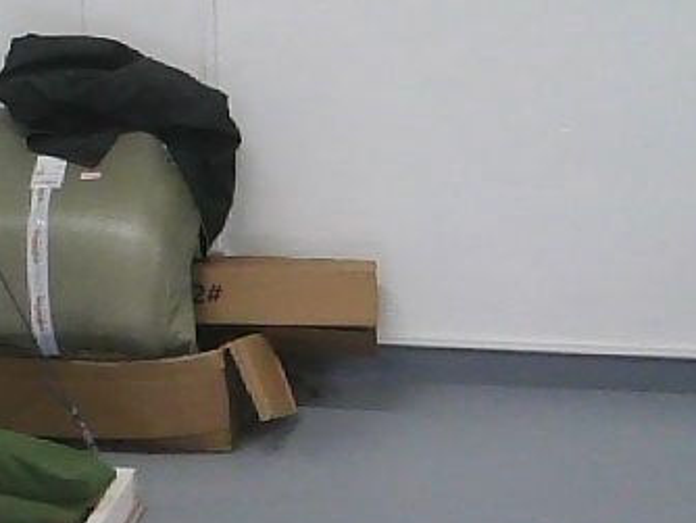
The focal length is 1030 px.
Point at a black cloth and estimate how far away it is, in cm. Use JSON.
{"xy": [78, 90], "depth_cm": 235.1}
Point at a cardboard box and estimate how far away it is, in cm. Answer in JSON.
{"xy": [184, 403], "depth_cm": 228.8}
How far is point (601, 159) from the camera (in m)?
2.552
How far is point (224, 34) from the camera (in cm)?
256.7
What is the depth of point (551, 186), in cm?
258.9
